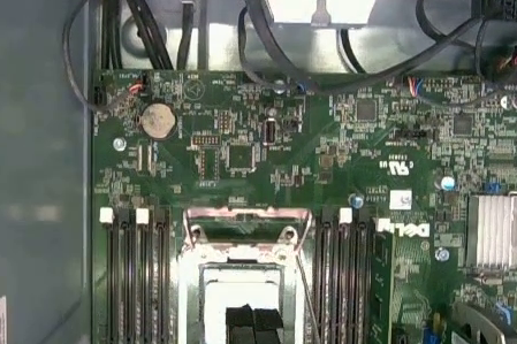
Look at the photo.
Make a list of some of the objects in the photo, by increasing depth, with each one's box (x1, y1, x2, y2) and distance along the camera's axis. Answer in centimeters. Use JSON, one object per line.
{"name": "black cable", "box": [99, 85, 140, 115], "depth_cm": 25.6}
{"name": "black cable", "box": [321, 17, 480, 95], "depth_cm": 26.1}
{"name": "black cable", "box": [237, 7, 277, 90], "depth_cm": 27.1}
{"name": "black cable", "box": [339, 29, 366, 74], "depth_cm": 27.7}

